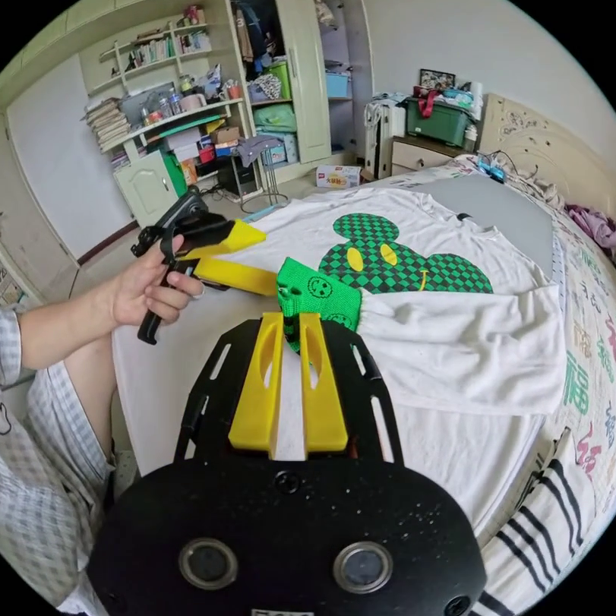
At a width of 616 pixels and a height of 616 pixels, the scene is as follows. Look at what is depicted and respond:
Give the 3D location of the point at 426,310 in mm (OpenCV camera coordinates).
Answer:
(167, 2, 277)

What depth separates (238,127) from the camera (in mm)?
1593

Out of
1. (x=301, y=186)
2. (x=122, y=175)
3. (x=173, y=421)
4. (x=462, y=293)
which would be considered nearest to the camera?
(x=173, y=421)

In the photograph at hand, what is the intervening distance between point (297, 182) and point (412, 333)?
238.6 cm

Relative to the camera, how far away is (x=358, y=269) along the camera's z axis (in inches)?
13.49

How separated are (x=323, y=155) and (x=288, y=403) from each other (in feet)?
9.290

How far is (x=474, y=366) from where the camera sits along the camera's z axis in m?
0.217

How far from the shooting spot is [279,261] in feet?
1.185

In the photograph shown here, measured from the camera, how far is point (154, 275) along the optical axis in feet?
0.717

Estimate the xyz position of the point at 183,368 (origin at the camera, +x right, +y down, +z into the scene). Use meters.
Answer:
(-0.163, 0.078, 0.243)

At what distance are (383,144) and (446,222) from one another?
5.855 ft

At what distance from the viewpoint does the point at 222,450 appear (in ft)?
0.170

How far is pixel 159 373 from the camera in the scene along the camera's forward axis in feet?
0.793

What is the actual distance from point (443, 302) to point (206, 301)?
361 mm

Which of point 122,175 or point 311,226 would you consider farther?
point 122,175

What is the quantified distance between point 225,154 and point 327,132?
1.236 m

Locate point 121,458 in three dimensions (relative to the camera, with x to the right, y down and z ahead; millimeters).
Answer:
(-595, 484, 412)

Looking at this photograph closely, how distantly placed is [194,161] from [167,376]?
8.133 ft

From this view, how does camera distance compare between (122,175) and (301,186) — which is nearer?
(122,175)

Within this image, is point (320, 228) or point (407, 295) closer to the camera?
point (407, 295)

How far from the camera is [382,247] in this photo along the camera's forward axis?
0.385 metres

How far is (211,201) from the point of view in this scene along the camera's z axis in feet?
6.778

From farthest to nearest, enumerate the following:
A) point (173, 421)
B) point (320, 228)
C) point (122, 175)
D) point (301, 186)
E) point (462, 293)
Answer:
point (301, 186) → point (122, 175) → point (320, 228) → point (462, 293) → point (173, 421)
